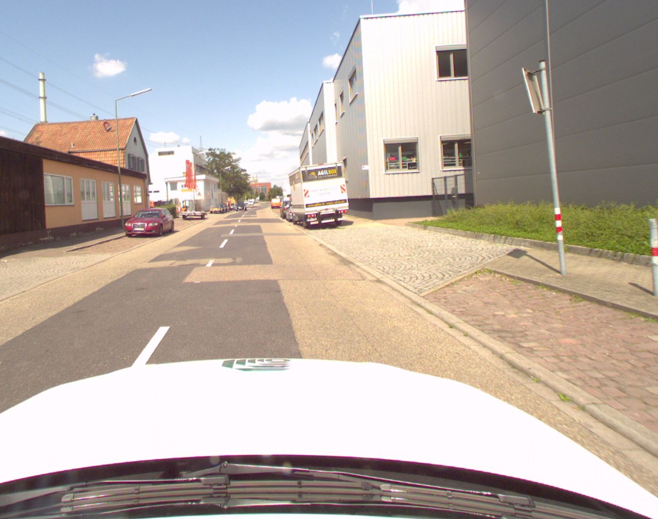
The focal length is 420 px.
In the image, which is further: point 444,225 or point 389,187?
point 389,187

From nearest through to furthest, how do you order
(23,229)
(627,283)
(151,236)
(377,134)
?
(627,283)
(23,229)
(151,236)
(377,134)

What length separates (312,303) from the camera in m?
6.31

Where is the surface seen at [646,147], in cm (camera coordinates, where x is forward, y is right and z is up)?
(1046, 680, 253)

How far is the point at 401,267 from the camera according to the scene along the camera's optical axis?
30.8 feet

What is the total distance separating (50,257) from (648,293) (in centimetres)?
1451

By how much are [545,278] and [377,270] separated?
3.01 metres

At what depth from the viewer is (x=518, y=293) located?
695cm

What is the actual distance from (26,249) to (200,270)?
9448mm

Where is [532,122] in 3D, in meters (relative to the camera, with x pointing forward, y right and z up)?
(14.37, 6.31, 4.40)

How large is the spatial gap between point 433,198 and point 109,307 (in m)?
20.3

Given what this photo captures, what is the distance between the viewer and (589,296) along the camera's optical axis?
249 inches

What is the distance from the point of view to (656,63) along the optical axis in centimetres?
994

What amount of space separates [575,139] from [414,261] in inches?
253

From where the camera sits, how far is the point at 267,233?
1997 cm

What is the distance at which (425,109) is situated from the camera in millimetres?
23135

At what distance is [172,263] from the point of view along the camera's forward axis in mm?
10447

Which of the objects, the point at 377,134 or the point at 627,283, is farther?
the point at 377,134

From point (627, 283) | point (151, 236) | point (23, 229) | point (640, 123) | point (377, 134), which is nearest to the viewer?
point (627, 283)

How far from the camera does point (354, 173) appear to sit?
2761 cm

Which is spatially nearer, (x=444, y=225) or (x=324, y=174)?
(x=444, y=225)

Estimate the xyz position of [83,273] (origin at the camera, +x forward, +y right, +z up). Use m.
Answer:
(9.54, -6.06, -0.39)

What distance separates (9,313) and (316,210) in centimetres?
1639
